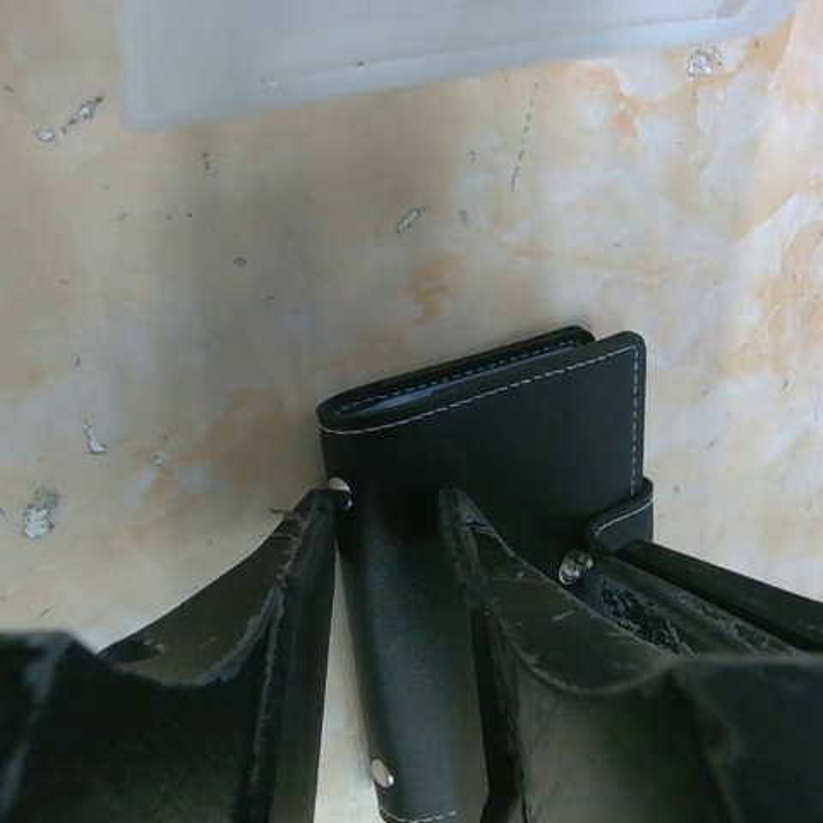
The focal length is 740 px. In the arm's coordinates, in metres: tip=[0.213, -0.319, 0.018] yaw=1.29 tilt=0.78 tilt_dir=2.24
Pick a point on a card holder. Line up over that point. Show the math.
Card holder: pixel (501, 408)
Going straight down, the gripper lands at: (382, 507)
Gap right in the image ≈ 0.025 m
Gap up in the image ≈ 0.019 m
Image right, in the arm's axes = (cos(yaw), sin(yaw)) = (cos(1.29), sin(1.29)) = (0.277, 0.961)
Image up, in the arm's axes = (-sin(yaw), cos(yaw)) = (-0.961, 0.277)
Move = gap right · image right + gap up · image up = 0.025 · (0.277, 0.961) + 0.019 · (-0.961, 0.277) = (-0.011, 0.029) m
Goal = tip + move = (0.213, -0.319) + (-0.011, 0.029) = (0.202, -0.290) m
Length of the move = √((-0.011)² + 0.029²) = 0.031 m
Already lined up (within 0.02 m)? 0.031 ≥ 0.02, so no
